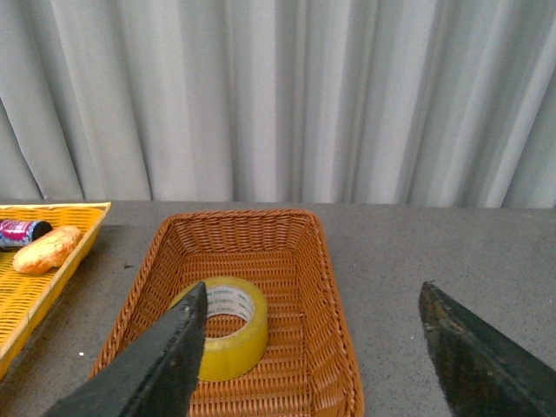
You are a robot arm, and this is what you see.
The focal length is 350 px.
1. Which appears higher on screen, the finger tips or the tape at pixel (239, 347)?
the finger tips
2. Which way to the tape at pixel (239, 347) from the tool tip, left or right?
left
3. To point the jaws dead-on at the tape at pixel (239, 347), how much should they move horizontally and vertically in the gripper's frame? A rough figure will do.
47 millimetres to the left, then 219 millimetres down
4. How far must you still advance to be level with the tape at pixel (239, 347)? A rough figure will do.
154 millimetres
